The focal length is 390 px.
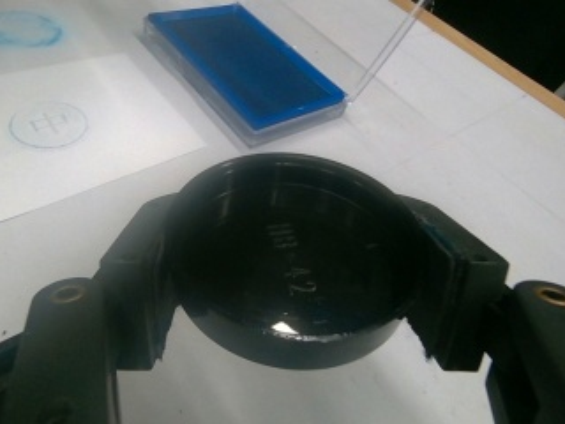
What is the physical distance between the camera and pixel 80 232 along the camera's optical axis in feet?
0.549

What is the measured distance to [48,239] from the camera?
16.1 centimetres

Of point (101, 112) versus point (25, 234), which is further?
point (101, 112)

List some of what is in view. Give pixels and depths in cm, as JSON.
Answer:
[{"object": "black cap", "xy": [295, 257], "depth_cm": 8.3}]

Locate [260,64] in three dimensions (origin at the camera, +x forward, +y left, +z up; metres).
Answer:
(0.268, 0.016, 0.103)

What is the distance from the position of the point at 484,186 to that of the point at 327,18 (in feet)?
0.739

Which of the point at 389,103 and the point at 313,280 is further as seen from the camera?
the point at 389,103

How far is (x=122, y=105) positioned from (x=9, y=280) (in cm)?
12.3

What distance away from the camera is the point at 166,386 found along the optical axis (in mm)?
139

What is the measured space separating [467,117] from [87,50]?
0.300 meters

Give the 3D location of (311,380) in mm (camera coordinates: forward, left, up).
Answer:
(157, -12, -69)

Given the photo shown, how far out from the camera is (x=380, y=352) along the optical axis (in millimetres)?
174

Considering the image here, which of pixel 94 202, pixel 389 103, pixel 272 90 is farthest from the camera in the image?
pixel 389 103

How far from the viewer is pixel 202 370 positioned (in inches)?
5.77

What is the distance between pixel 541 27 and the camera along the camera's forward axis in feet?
4.801

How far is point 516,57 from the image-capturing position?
1.550 metres

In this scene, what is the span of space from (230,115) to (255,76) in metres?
0.041

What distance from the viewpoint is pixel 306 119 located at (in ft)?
0.830
